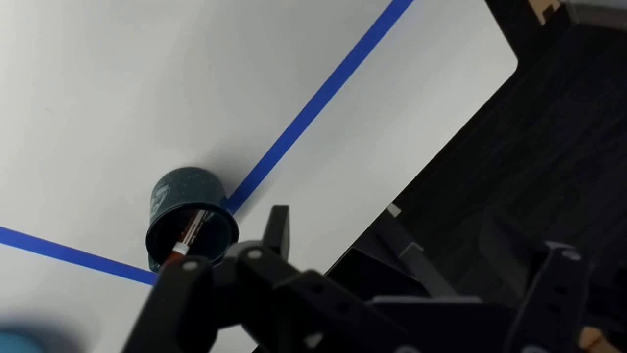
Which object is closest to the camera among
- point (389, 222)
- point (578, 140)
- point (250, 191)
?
point (250, 191)

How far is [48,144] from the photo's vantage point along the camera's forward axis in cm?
40.5

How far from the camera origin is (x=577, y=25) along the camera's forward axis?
157.4 cm

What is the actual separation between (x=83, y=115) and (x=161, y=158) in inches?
3.79

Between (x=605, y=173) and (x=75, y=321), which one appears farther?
(x=605, y=173)

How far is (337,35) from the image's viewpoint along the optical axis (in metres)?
0.458

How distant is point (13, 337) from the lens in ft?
1.634

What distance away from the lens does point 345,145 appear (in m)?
0.545

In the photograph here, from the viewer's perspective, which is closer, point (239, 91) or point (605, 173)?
point (239, 91)

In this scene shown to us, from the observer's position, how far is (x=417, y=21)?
0.490 meters

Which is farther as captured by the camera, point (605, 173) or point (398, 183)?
point (605, 173)

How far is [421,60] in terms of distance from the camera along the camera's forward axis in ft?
1.708

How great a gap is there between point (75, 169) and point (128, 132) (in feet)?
0.253

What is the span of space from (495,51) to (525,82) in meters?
1.273

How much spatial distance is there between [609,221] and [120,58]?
3.195m

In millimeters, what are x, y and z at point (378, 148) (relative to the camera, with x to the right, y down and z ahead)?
(100, -47, 571)

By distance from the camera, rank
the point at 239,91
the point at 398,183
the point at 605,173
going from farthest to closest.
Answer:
the point at 605,173 > the point at 398,183 > the point at 239,91

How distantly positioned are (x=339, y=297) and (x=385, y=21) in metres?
0.458

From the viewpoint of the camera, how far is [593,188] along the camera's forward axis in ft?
7.429

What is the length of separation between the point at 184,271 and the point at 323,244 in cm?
54.1

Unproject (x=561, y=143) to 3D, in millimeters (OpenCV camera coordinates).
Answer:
(1310, -185, 1918)

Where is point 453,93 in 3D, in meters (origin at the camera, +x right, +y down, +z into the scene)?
(0.219, -0.134, 0.573)

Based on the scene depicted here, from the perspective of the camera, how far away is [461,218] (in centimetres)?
193.1
